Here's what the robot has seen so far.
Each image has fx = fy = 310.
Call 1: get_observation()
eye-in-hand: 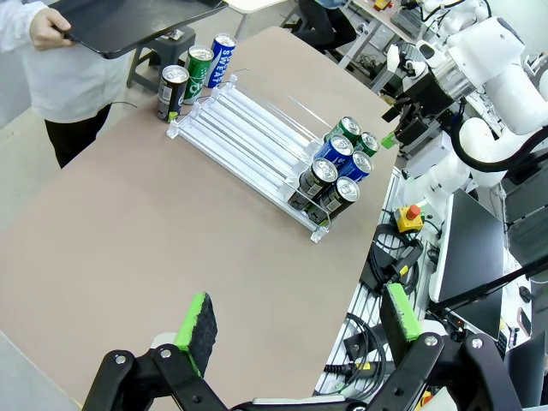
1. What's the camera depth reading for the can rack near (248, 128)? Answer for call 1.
685 mm
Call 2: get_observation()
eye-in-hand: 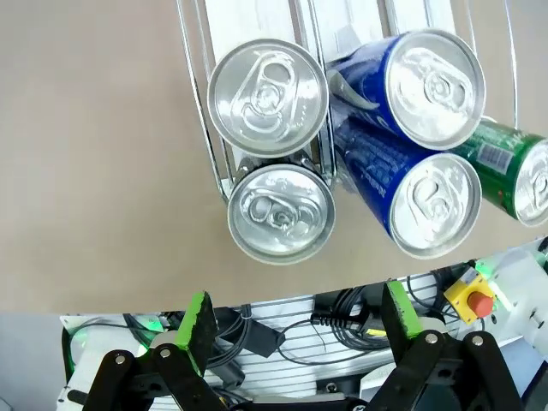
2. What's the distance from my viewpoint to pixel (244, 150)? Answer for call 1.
650 mm
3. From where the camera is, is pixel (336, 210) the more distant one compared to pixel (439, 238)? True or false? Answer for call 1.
false
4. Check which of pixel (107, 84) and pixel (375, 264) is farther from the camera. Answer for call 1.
pixel (375, 264)
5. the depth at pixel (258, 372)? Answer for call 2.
573 mm
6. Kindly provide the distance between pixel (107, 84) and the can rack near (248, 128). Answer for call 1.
410 mm
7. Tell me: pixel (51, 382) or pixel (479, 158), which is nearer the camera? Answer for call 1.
pixel (51, 382)
